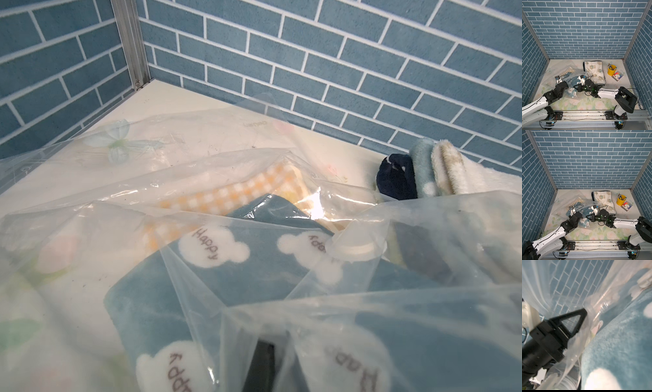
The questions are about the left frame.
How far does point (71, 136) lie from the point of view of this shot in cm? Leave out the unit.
43.3
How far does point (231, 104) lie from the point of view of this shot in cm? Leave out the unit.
51.1
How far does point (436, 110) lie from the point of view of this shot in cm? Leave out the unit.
44.8
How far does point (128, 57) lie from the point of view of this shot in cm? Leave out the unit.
51.2
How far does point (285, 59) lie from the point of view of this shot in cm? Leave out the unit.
46.2
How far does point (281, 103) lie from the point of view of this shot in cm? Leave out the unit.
52.3
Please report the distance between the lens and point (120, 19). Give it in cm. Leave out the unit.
46.2
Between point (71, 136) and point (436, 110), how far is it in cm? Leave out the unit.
72.1
